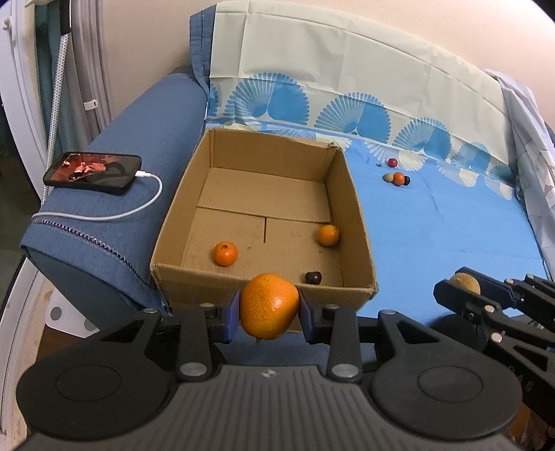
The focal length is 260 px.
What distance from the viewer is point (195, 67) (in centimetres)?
64.4

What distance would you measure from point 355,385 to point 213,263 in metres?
0.378

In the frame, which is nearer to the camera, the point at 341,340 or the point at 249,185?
the point at 341,340

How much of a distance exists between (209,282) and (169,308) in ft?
0.367

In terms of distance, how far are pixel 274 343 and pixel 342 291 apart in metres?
0.152

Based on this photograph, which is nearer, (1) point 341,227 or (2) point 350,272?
(2) point 350,272

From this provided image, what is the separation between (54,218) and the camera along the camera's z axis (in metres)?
0.250

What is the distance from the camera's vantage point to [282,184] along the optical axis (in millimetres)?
568

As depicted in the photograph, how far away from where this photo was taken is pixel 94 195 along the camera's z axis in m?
0.294

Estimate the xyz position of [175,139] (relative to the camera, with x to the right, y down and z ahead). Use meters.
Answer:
(-0.192, -0.185, 0.469)

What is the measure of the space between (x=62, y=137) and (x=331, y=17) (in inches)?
37.53

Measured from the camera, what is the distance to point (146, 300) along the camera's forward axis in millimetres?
312

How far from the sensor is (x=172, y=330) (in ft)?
0.301

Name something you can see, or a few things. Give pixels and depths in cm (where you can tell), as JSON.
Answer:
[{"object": "open cardboard box", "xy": [216, 284], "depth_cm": 29.7}, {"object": "dark small fruit", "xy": [313, 278]}, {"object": "blue sheet", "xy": [434, 225], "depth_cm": 59.5}, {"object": "phone", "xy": [93, 169], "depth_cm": 30.9}]

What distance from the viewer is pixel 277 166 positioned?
0.568 metres

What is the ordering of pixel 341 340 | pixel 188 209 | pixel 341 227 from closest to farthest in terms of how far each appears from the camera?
pixel 341 340 → pixel 188 209 → pixel 341 227

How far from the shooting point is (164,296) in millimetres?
327

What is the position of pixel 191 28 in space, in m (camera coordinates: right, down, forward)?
(-0.237, -0.606, 0.563)
